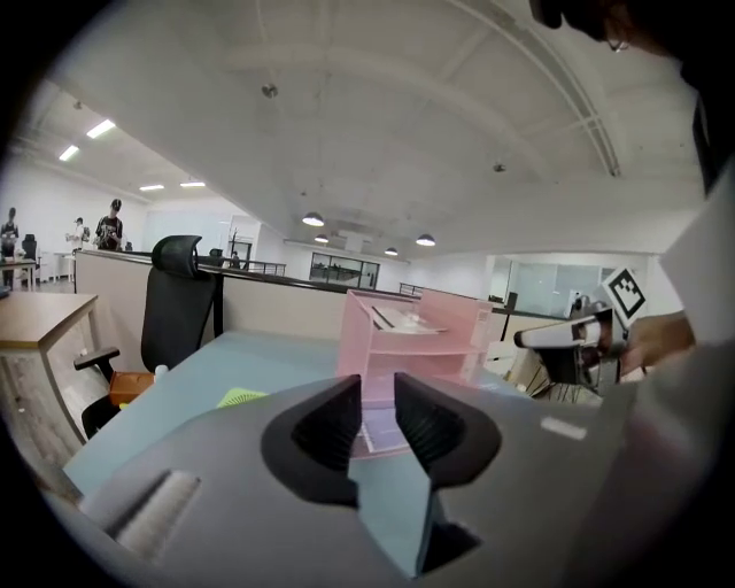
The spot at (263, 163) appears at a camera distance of 2.78 meters.
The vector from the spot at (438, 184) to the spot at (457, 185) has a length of 0.44 meters.
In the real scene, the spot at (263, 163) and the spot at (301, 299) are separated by 3.91 meters, point to point.
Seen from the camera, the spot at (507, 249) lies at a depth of 3.09 meters.
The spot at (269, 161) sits 2.91 meters from the camera.
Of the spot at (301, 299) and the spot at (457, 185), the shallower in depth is the spot at (301, 299).
